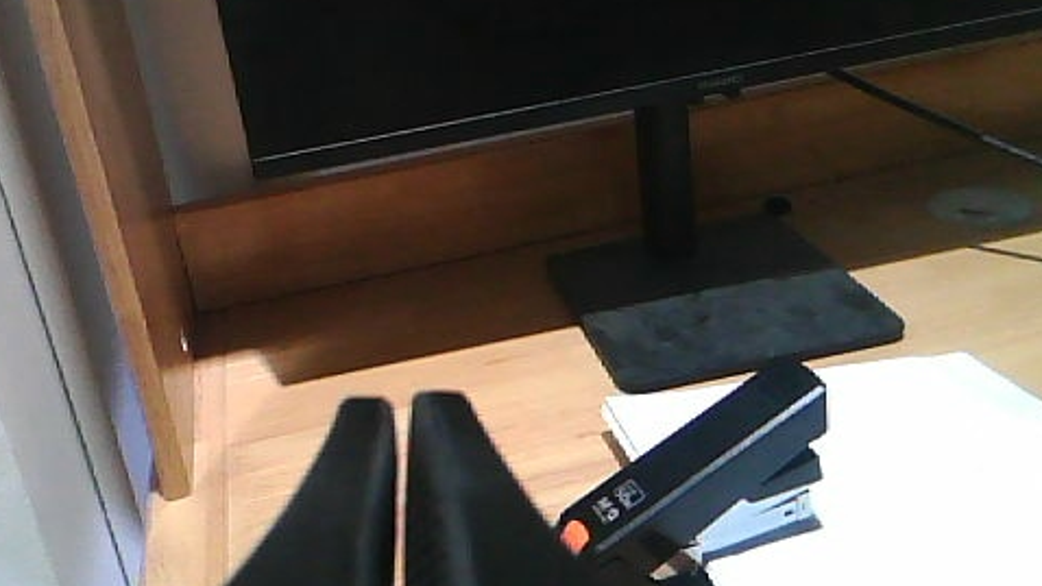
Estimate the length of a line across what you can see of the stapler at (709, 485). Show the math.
Physical size ~ 6.2 cm
Edge pixels: (672, 434), (752, 546)
Apparent size = sqrt((752 - 672)**2 + (546 - 434)**2) = 138 px
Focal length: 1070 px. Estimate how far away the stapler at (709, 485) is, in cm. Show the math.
Distance from the camera = focal length * physical size / apparent size = 1070 * 6.2 / 138 = 48.1 cm
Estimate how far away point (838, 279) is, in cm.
66.4
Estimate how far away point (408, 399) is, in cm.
62.7
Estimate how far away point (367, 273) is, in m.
0.799
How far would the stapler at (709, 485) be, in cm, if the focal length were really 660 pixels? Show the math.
Distance from the camera = focal length * physical size / apparent size = 660 * 6.2 / 138 = 29.7 cm
